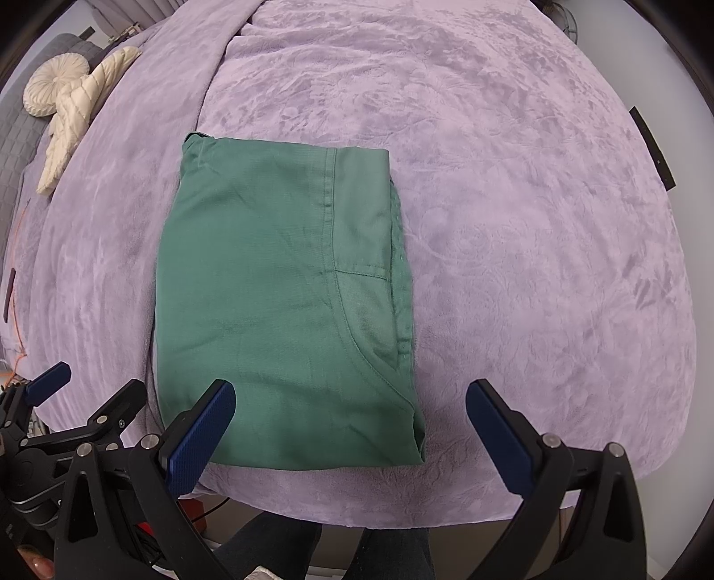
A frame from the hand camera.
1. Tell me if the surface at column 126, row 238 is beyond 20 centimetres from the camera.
Yes
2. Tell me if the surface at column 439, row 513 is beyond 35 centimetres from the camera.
No
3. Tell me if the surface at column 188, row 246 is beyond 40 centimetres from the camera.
No
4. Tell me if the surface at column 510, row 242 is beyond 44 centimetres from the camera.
No
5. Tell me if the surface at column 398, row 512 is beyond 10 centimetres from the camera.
Yes
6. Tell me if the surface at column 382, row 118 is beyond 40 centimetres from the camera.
No
